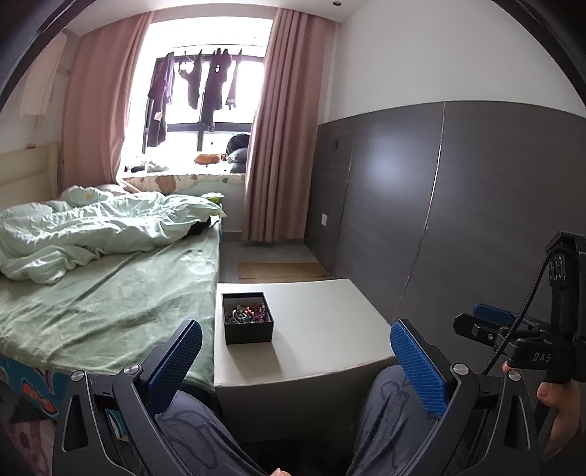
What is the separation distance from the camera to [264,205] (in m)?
1.914

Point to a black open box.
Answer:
[247, 320]

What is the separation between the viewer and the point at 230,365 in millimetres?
387

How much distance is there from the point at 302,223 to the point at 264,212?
40.1 cm

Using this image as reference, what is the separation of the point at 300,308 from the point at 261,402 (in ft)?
0.911

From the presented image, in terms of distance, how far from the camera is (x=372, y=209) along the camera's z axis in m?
1.178

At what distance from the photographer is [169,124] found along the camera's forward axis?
2.172 metres

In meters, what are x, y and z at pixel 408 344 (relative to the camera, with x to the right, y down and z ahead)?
(0.055, 0.043, 0.093)

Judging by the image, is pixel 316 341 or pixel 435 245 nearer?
pixel 316 341

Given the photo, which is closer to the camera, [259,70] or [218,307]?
[218,307]

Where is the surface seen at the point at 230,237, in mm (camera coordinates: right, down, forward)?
(-610, -164, 2086)

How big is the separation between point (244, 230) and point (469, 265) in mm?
1761

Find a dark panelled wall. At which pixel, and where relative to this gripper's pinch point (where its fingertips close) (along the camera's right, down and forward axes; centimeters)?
(421, 219), offset (53.1, -18.3, 70.5)

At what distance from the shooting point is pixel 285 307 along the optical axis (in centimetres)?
58.9

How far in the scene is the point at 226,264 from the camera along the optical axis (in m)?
1.686

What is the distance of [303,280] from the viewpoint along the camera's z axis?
1.608 metres

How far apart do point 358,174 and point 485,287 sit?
1006mm

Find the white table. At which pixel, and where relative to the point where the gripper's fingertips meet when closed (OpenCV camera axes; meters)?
[322, 329], offset (0.068, 0.147, 0.392)

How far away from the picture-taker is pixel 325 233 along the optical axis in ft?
5.823
